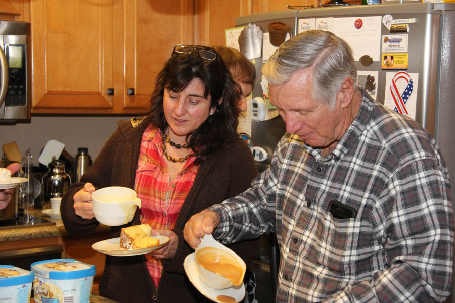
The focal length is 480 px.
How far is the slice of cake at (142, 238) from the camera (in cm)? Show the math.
Edge pixels: (120, 246), (157, 240)
True size ≈ 10.5 cm
Apparent size = √((157 - 120)² + (246 - 240)²) = 37 px
Depth = focal length × true size / apparent size = 480 × 10.5 / 37 = 136.2 cm
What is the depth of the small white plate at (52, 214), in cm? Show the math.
Edge pixels: (42, 210), (61, 217)
True size ≈ 10.4 cm
Apparent size = √((61 - 42)² + (217 - 210)²) = 20 px
Depth = focal length × true size / apparent size = 480 × 10.4 / 20 = 249.6 cm
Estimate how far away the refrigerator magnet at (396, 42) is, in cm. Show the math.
Edge pixels: (381, 43), (408, 43)
True size ≈ 9.6 cm
Apparent size = 408 - 381 = 27 px
Depth = focal length × true size / apparent size = 480 × 9.6 / 27 = 170.7 cm
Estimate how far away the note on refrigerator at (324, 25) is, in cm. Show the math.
Edge pixels: (315, 24), (333, 24)
True size ≈ 6.9 cm
Apparent size = 333 - 315 = 18 px
Depth = focal length × true size / apparent size = 480 × 6.9 / 18 = 184.0 cm
